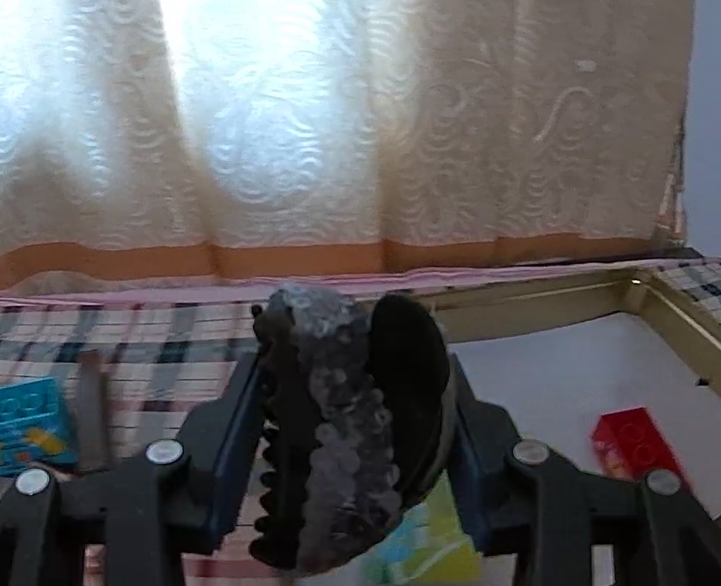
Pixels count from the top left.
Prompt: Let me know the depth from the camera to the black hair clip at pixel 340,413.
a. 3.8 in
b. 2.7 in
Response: a

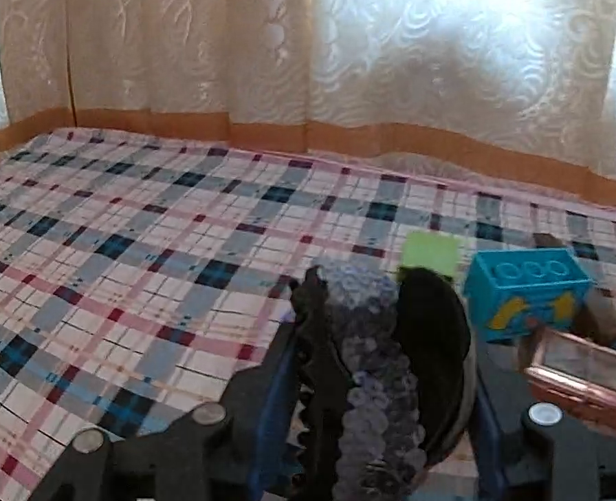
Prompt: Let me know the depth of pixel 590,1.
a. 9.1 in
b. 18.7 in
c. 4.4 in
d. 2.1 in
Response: a

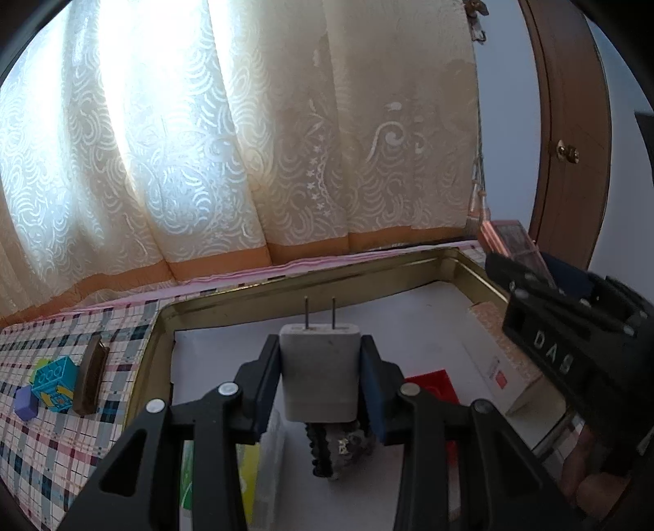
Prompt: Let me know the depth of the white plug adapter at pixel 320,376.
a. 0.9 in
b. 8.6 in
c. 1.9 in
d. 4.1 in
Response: d

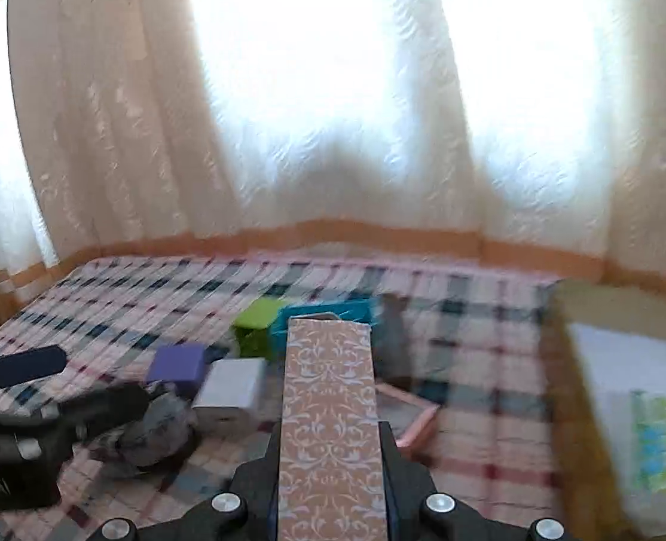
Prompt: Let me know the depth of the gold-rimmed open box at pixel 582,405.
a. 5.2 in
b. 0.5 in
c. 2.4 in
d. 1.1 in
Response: a

